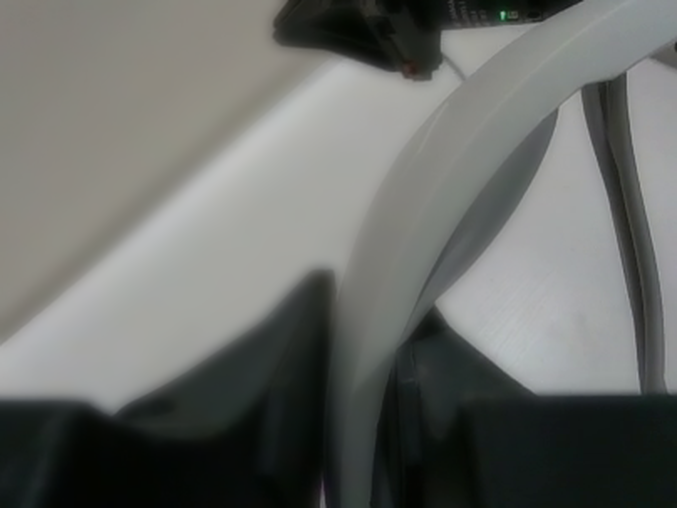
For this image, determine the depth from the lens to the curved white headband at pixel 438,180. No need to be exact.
~9 cm.
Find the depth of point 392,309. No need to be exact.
~10 cm.
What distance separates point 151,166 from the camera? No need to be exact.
~75 cm.
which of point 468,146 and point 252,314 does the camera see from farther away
Point 252,314.
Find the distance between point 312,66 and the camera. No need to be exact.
~85 cm.
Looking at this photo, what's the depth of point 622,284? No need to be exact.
~64 cm.
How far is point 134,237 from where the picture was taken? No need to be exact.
~77 cm.
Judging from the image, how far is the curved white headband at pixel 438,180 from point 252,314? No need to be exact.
~62 cm.
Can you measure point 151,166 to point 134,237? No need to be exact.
~8 cm.
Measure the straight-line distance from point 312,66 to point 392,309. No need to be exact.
~80 cm.
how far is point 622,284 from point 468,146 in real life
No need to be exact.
~62 cm.
